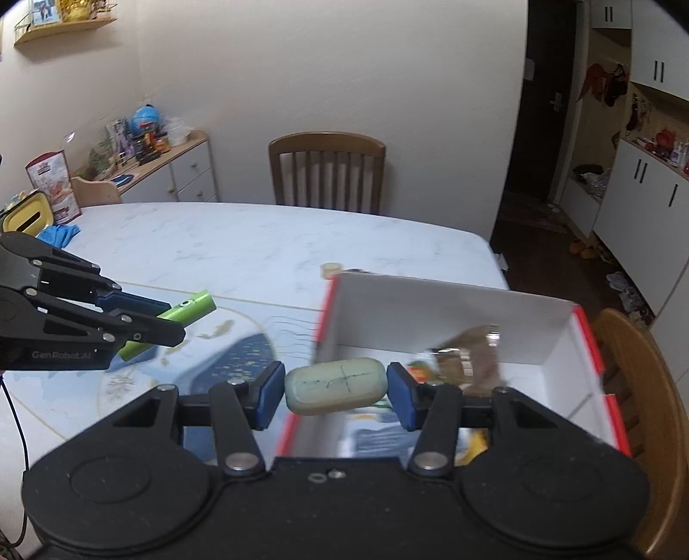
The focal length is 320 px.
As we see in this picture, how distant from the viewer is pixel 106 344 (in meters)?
0.121

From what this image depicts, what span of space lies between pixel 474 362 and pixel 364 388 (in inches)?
7.13

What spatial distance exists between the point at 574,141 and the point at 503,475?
3.185 meters

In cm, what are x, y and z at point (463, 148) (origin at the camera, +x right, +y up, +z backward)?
(50.2, 58.2, -112.0)

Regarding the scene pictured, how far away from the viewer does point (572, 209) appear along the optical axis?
2.210 m

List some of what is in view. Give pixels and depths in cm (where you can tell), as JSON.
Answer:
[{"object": "yellow tin", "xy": [26, 220]}, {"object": "blue patterned mat", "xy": [224, 362], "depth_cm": 37.1}, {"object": "pale green oval bar", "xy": [335, 384], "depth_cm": 13.2}]

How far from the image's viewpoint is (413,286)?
319 mm

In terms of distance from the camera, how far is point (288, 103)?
1105 mm

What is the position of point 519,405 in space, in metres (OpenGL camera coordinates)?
(0.053, -0.032, -0.079)

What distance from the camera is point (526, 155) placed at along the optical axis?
2344 mm

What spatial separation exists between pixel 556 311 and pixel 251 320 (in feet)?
1.261

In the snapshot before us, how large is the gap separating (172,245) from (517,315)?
60.5 centimetres

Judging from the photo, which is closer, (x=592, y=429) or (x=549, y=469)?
(x=549, y=469)

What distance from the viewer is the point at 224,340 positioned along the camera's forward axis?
397 mm

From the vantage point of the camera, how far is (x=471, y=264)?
0.526 metres

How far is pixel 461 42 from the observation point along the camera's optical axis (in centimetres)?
84.2

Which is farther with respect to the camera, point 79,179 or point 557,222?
point 557,222

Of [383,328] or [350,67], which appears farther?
[350,67]
